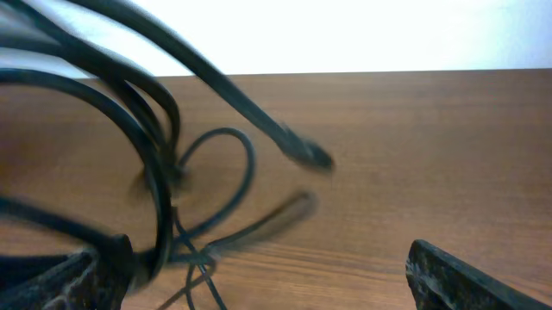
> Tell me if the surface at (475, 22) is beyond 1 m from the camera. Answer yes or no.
No.
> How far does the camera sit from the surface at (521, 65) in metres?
0.549
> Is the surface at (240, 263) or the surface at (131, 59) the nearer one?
surface at (240, 263)
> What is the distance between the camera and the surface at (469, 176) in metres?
0.435
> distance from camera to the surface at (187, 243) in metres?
0.429
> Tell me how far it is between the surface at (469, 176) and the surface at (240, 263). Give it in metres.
0.378
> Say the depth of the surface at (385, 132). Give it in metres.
0.503
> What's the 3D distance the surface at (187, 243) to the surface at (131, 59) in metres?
0.469
